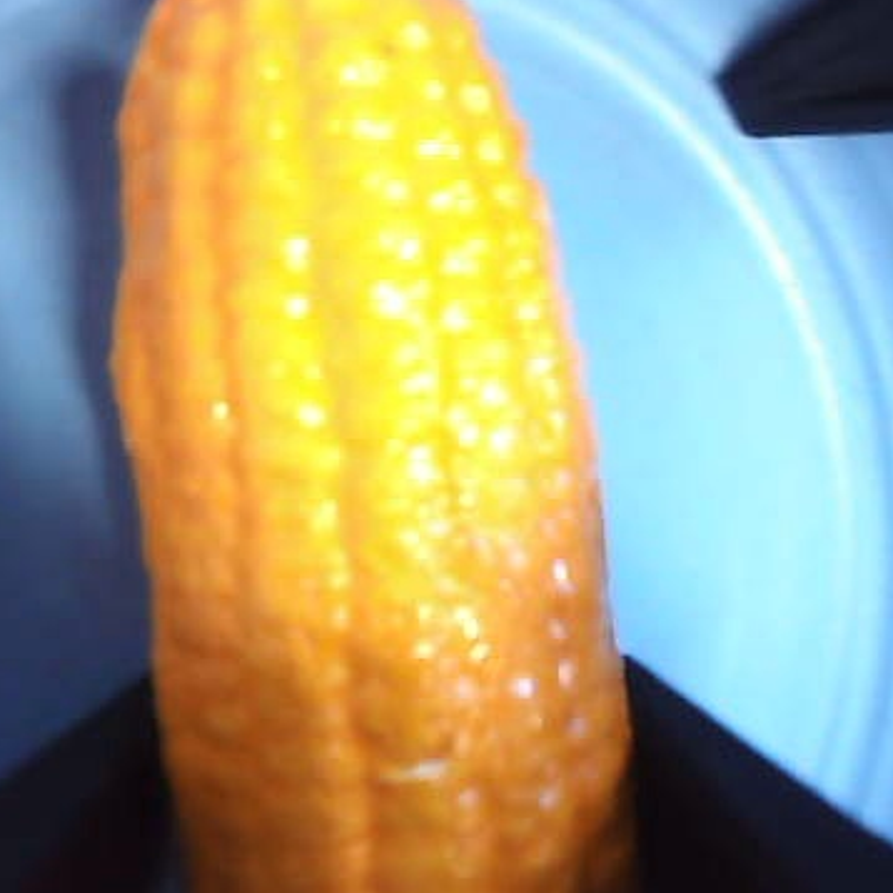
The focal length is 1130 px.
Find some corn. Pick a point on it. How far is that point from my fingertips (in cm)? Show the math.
Where the fingertips would meet: at (407, 692), depth ~ 12.3 cm
Corn: at (387, 669), depth ~ 9.3 cm
Ahead = object depth - fingertip depth = 9.3 - 12.3 = -3.0 cm
Right of the fingertips ~ -0.2 cm
Down from the fingertips ~ -0.9 cm
Straight-line distance = sqrt(ahead**2 + right**2 + down**2) = sqrt((-3.0)**2 + (-0.2)**2 + (-0.9)**2) = 3.1 cm
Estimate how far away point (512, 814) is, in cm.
9.6
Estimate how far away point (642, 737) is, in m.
0.10
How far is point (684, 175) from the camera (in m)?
0.18
